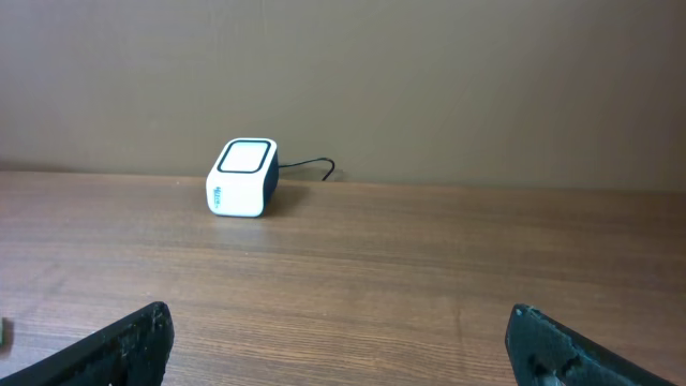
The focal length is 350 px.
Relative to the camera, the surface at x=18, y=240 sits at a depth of 47.6 cm.
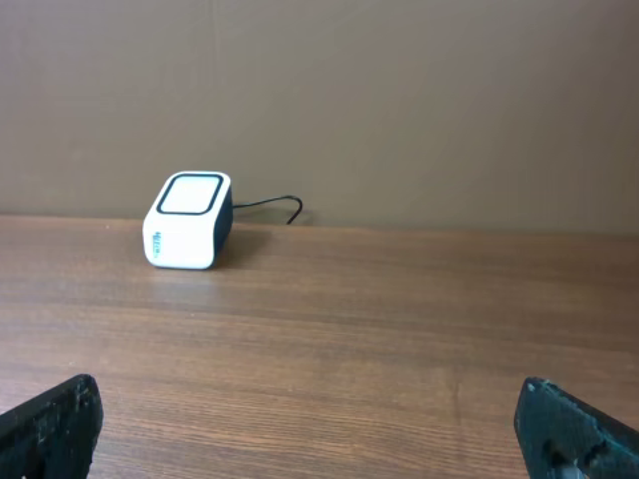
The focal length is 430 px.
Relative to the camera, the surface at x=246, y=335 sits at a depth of 40.4 cm.
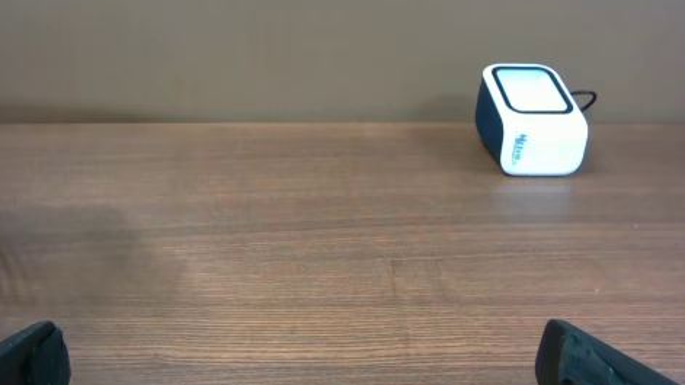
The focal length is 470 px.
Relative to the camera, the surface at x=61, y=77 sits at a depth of 57.2 cm.
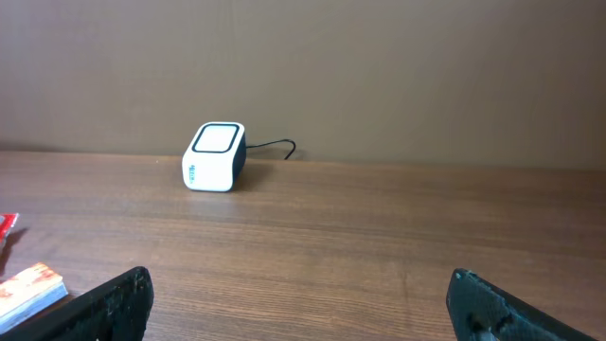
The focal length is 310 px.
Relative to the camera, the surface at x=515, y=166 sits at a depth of 58.4 cm.
